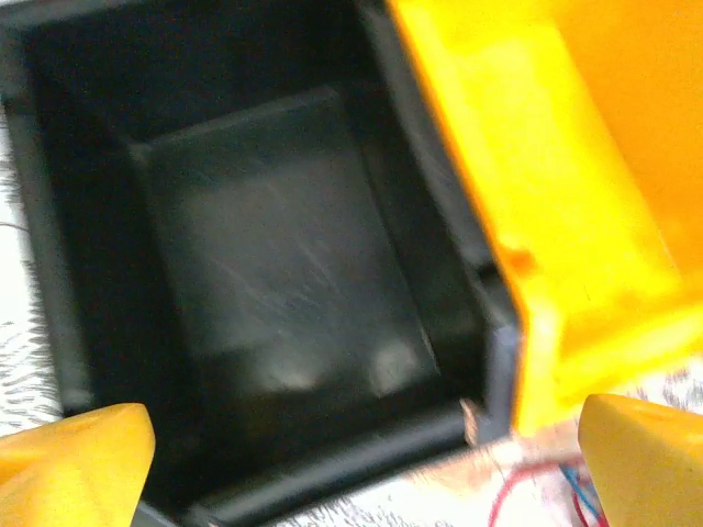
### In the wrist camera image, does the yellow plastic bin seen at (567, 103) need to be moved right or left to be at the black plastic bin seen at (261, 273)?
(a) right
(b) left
(b) left

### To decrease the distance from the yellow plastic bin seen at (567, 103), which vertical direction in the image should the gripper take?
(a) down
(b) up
(b) up

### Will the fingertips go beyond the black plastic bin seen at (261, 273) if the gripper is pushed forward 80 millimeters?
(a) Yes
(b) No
(b) No

